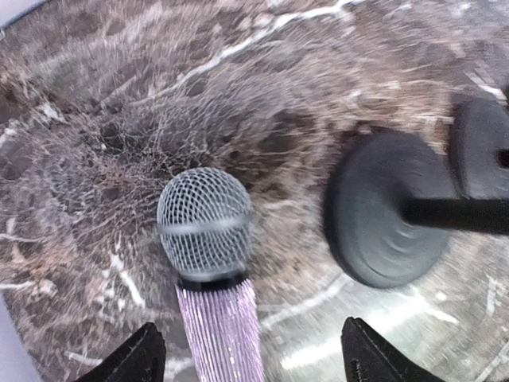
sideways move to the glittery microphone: 0.02 m to the left
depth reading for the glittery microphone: 0.12 m
